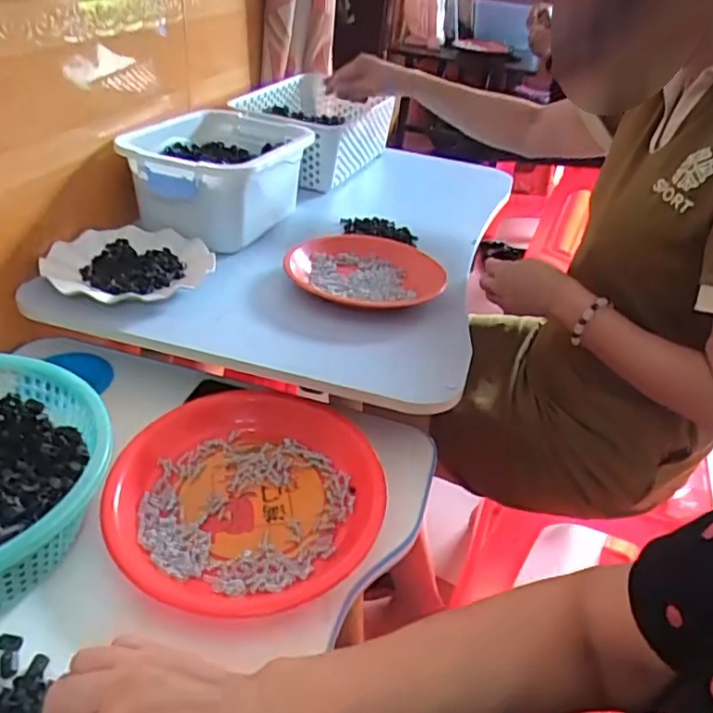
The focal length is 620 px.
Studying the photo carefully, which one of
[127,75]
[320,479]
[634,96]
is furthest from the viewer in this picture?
[127,75]

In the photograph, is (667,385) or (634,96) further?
(634,96)

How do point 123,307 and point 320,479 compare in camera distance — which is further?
point 123,307

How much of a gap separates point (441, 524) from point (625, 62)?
3.317 feet

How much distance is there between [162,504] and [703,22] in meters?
0.84

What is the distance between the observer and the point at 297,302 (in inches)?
27.69

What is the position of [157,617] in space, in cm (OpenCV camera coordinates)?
(-14.1, 18.5, 43.7)

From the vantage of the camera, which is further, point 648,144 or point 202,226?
point 202,226

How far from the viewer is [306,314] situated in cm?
69.6

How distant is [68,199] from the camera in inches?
32.72

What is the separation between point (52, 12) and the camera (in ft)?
2.32

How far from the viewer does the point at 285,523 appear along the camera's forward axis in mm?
519

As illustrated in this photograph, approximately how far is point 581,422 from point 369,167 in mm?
754

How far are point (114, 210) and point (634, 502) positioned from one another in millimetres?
803

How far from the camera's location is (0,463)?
0.52m

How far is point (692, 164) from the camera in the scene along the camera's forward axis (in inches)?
25.70

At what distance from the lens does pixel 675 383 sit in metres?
0.69

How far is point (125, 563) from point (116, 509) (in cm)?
4.8

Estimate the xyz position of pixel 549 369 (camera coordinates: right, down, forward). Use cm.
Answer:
(26.7, 1.8, 84.9)

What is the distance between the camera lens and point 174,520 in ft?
1.68

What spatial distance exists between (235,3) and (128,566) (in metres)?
1.12

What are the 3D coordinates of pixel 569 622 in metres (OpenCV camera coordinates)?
(0.123, 0.153, 0.354)

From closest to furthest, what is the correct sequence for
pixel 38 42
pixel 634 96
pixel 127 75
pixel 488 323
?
pixel 38 42
pixel 634 96
pixel 488 323
pixel 127 75
